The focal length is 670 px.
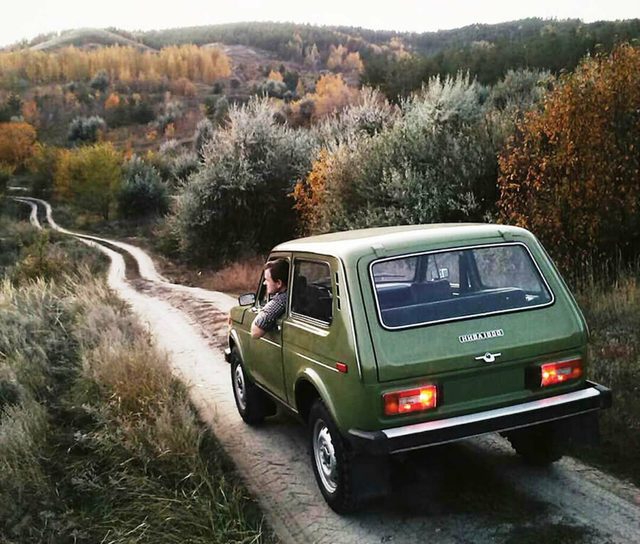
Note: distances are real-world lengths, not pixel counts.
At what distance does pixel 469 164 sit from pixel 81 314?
9.74 m

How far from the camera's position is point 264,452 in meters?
6.23

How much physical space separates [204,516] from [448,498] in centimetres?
173

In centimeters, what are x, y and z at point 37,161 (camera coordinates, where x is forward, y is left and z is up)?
(7219, 3063, 1200)

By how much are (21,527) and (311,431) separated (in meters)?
2.07

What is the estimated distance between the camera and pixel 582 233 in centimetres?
1189

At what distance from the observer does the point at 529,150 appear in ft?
43.2

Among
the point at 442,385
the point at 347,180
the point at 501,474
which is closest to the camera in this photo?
the point at 442,385

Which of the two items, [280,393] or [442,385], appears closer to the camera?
[442,385]

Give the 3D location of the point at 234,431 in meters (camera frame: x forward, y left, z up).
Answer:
(6.88, 0.88, -1.65)

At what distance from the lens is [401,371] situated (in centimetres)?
404

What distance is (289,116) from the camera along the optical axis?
60438mm

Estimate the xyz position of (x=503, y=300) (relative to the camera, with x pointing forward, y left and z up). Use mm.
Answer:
(4523, -1245, -194)

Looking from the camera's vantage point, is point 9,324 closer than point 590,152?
Yes

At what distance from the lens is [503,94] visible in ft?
119

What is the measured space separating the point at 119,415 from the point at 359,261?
10.6ft

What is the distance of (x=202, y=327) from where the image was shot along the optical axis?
43.7 ft

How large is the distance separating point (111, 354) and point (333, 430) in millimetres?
4113

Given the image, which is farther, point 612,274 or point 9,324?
point 612,274

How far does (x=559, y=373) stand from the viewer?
441cm

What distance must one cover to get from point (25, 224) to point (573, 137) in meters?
46.4

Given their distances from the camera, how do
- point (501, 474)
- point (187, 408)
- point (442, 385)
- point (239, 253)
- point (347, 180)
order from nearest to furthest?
1. point (442, 385)
2. point (501, 474)
3. point (187, 408)
4. point (347, 180)
5. point (239, 253)

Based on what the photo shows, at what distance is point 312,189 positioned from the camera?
24453 mm
